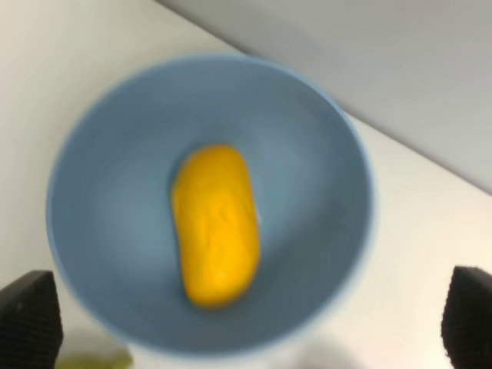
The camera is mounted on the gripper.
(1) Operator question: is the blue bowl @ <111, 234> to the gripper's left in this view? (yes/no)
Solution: yes
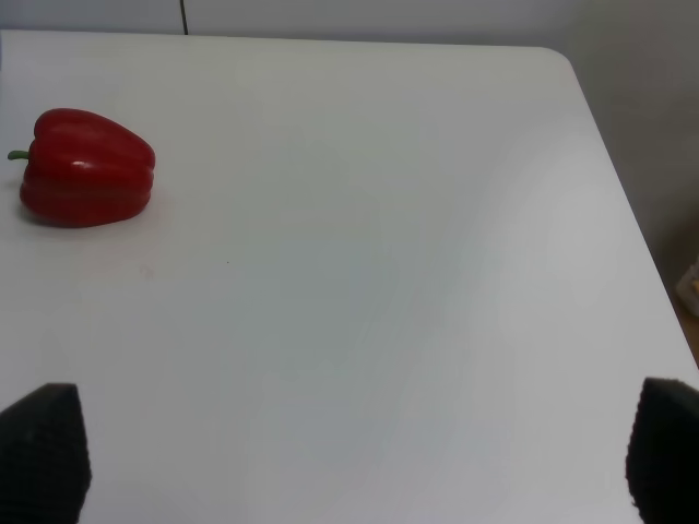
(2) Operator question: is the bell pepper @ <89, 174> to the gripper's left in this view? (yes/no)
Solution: yes
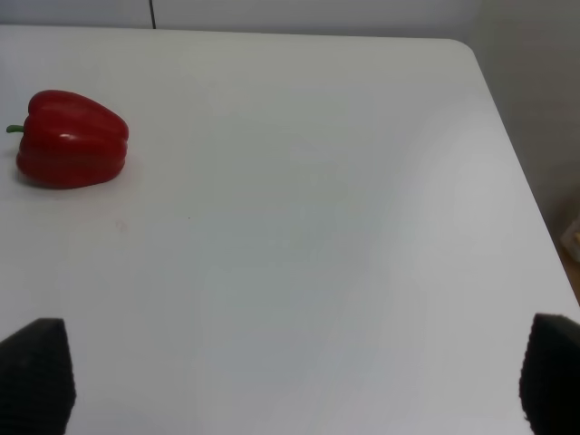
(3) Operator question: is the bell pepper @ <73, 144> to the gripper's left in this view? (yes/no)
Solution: yes
